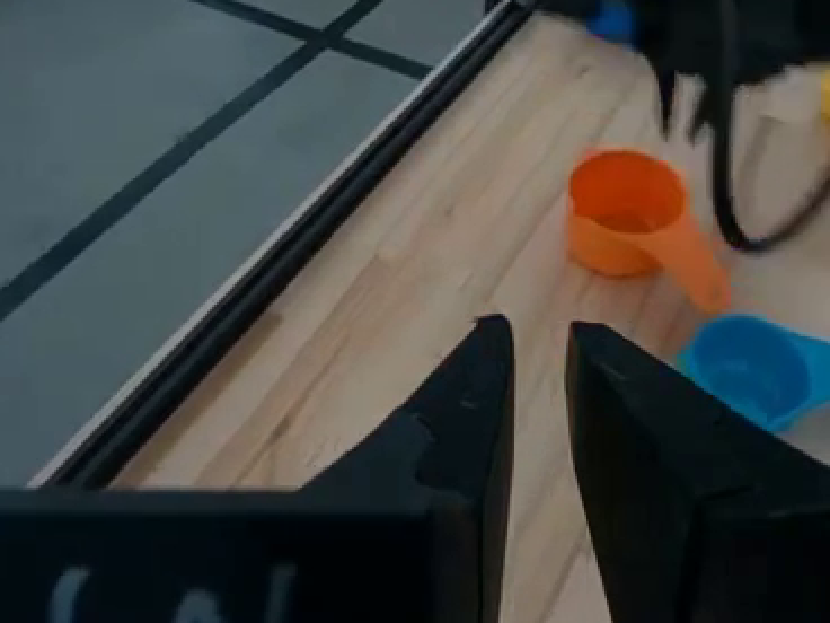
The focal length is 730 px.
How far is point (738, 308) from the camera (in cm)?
50.2
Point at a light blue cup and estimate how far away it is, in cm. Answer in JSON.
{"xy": [765, 369], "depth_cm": 44.0}
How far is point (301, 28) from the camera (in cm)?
226.3
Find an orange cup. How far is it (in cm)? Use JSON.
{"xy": [637, 188], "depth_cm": 52.9}
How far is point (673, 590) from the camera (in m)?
0.066
